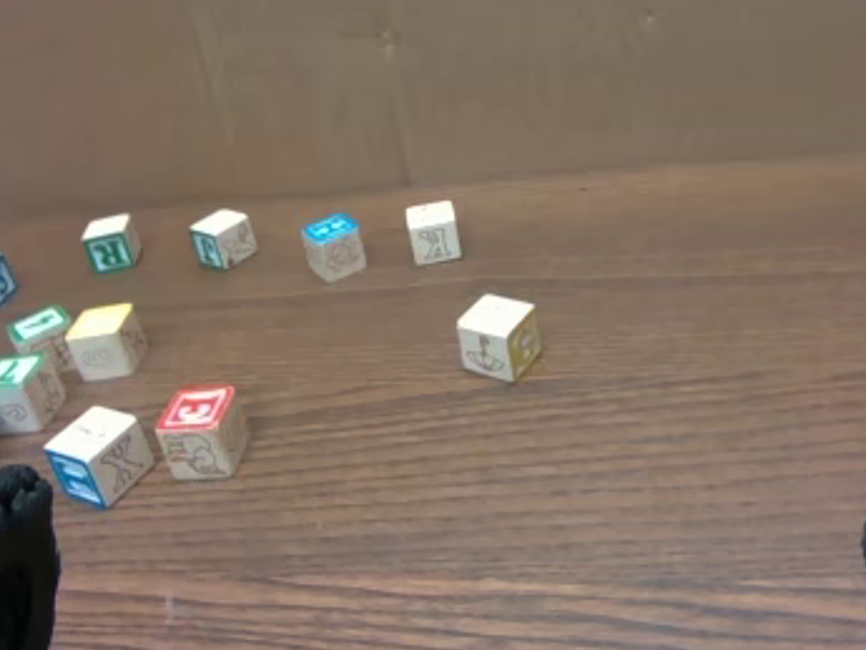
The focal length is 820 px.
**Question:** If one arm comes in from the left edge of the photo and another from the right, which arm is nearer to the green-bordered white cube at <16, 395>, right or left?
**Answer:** left

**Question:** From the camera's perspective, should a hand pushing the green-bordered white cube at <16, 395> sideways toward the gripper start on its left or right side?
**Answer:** left

